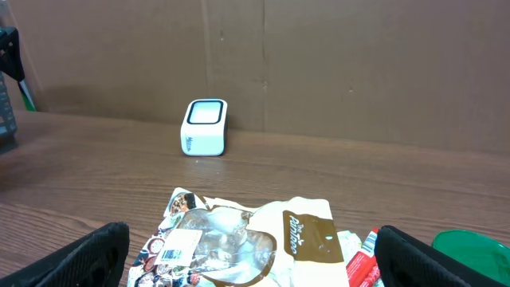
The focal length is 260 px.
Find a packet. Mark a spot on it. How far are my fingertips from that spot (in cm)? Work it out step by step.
Where the fingertips would meet: at (252, 237), depth ≈ 9.5 cm
Packet: at (221, 243), depth ≈ 29.3 cm
Ahead = object depth − fingertip depth = 29.3 − 9.5 = 19.8 cm
Right of the fingertips ≈ -3.5 cm
Down from the fingertips ≈ 8.0 cm
Distance = √(ahead² + right² + down²) = √(19.8² + (-3.5)² + 8.0²) = 21.6 cm
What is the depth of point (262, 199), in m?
0.410
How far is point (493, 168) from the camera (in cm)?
47.7
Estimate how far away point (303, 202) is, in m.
0.354
